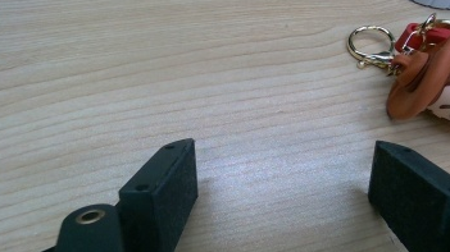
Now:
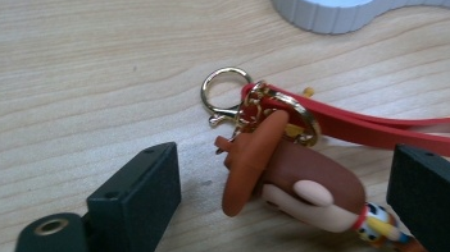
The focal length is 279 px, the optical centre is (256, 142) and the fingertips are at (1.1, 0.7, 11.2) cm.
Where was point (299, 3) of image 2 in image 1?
out of view
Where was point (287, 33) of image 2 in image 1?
[409, 8]
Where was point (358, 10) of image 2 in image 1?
out of view
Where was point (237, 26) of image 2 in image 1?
[365, 1]
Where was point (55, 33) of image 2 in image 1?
[218, 0]
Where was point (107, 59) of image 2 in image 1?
[262, 18]
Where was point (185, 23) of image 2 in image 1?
out of view
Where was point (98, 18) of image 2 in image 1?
out of view
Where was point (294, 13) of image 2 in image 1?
out of view
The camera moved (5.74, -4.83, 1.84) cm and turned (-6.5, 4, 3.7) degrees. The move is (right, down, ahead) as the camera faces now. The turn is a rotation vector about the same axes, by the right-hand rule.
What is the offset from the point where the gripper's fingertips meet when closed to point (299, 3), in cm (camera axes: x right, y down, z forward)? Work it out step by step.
Same point in image 1: out of view, so can't triangulate
Estimated depth ~ 13.2 cm
Right of the camera = (x - centre x) * depth / focal length = (299 - 256) * 13.2 / 279 = 2.0 cm
Down from the camera = (y - centre y) * depth / focal length = (3 - 142) * 13.2 / 279 = -6.6 cm
From the fingertips = (right, down, depth) - fingertips = (2.0, -6.6, 13.2) - (1.1, 0.7, 11.2) = (0.9, -7.3, 2.0) cm
Between the fingers? no
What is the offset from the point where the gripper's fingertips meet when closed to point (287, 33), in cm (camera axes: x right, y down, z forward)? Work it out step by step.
Same point in image 1: (409, 8)
Lens distortion: small
With the camera's turn undone = (409, 8) rotated by (6.5, -4, -3.7) degrees = (383, -37)
Shift in x = 383 - 287 = 96 px
Pixels from centre = 383 - 256 = 127 px
Depth = (focal length * move right - pixels from centre * move ahead) / shift = (279 * 5.74 - 127 * 1.84) / 96 = (1601.46 - 233.68) / 96 = 1367.78 / 96 = 14.2 cm
Right of the camera = (x - centre x) * depth / focal length = (287 - 256) * 14.2 / 279 = 1.6 cm
Down from the camera = (y - centre y) * depth / focal length = (33 - 142) * 14.2 / 279 = -5.5 cm
From the fingertips = (right, down, depth) - fingertips = (1.6, -5.5, 14.2) - (1.1, 0.7, 11.2) = (0.5, -6.2, 3.0) cm
Between the fingers? no
